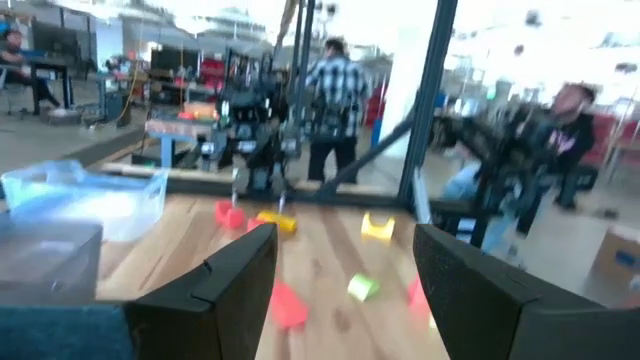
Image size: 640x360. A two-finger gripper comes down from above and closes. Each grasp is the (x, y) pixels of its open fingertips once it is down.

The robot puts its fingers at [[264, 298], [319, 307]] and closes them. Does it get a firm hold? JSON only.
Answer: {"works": true}

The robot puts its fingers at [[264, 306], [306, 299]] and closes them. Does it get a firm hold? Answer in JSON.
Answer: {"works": true}

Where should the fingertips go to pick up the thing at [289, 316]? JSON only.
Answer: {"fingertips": [[264, 310], [305, 300]]}

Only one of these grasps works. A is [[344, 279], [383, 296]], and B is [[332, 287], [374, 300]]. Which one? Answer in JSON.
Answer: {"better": "A", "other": "slips"}

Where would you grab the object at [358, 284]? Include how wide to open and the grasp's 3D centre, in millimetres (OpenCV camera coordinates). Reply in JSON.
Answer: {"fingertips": [[343, 282], [384, 293]], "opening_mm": 58, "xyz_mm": [57, 146, 450]}

